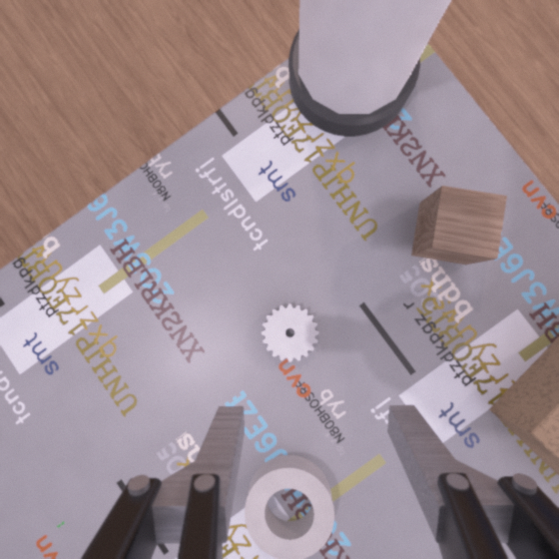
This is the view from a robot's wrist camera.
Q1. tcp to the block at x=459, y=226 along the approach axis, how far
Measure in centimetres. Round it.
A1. 11 cm

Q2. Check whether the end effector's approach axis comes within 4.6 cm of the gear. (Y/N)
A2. Y

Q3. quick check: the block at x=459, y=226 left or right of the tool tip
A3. right

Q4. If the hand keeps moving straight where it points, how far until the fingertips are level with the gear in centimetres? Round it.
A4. 12 cm

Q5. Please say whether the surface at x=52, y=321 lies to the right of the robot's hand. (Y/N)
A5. N

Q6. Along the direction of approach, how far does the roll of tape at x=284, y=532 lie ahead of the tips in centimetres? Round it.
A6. 9 cm

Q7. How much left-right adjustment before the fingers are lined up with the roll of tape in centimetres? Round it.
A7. left: 1 cm

